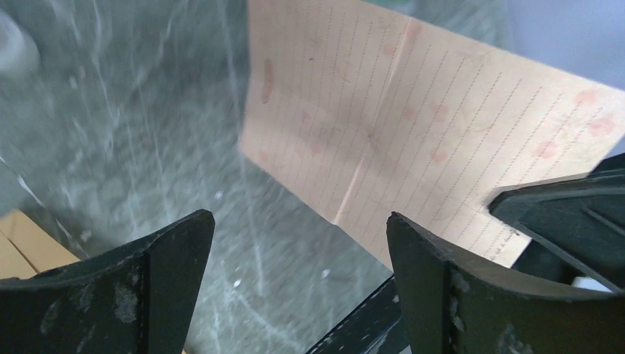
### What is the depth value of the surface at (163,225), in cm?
About 28.8cm.

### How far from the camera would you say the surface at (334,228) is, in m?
About 0.380m.

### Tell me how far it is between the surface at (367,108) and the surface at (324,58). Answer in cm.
About 4.3cm.

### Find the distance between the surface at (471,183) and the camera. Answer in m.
About 0.162m.

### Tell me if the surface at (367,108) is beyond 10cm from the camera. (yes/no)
Yes.

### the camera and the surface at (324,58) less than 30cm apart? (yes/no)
Yes.

